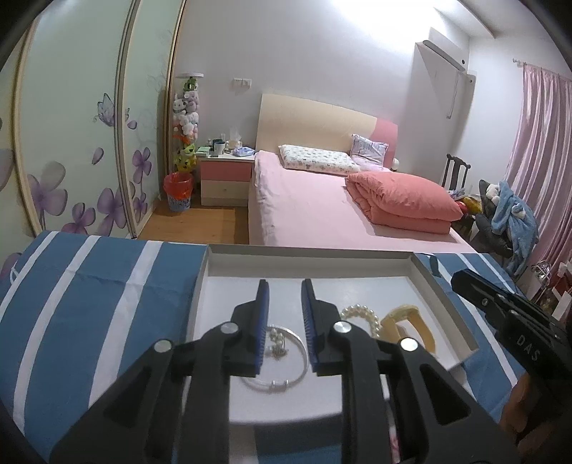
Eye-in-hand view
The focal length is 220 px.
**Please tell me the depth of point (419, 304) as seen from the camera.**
271 mm

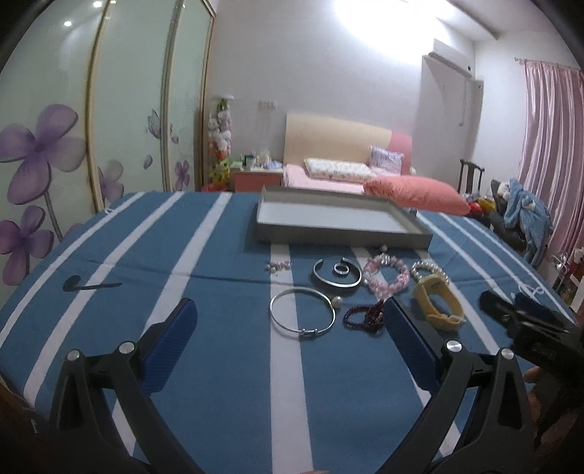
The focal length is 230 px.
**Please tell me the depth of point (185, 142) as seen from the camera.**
1692 mm

